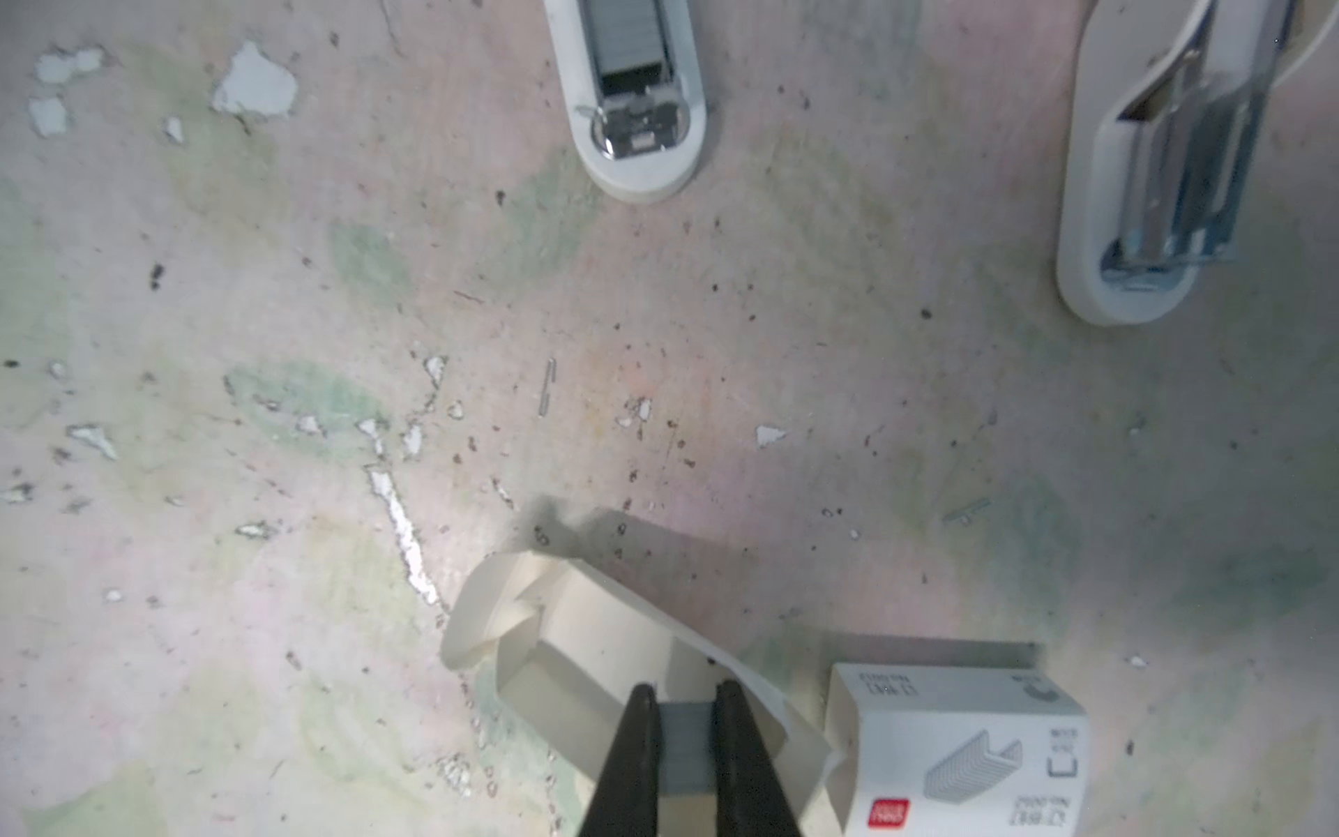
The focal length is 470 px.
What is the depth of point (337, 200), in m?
0.100
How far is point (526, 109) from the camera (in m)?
0.100
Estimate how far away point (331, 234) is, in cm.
10.0
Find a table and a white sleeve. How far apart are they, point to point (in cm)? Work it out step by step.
Table: pixel (290, 363), depth ≈ 10.3 cm
White sleeve: pixel (956, 747), depth ≈ 10.2 cm
Difference in the image plane ≈ 16.4 cm
Depth difference = 10.3 - 10.2 = 0.1 cm
Distance = √(difference in the image plane² + depth difference²) = √(16.4² + 0.1²) = 16.4 cm
